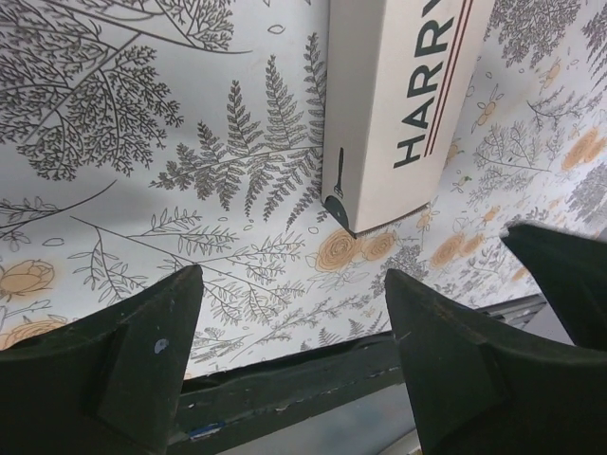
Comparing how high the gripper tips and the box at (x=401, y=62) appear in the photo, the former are lower.
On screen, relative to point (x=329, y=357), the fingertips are higher.
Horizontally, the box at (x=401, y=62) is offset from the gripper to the right.
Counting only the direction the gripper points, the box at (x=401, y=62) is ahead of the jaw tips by 5.3 centimeters.
